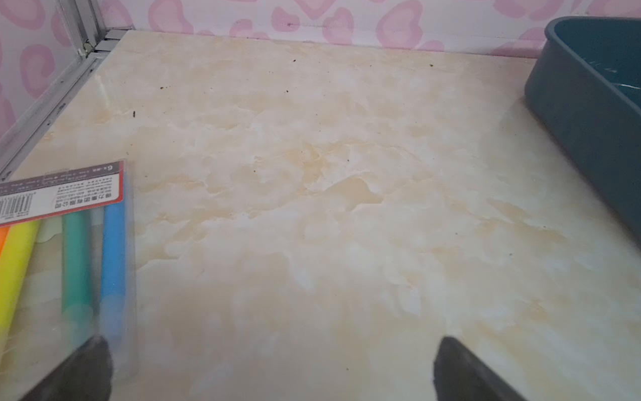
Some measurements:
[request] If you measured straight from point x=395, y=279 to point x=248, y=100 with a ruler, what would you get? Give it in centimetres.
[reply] Around 20 centimetres, point to point.
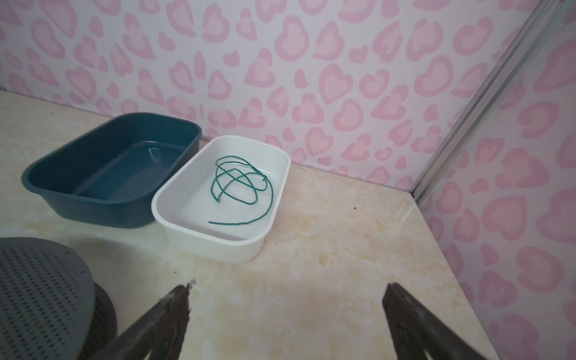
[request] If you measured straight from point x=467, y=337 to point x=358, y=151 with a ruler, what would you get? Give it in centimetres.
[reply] Around 37 centimetres, point to point.
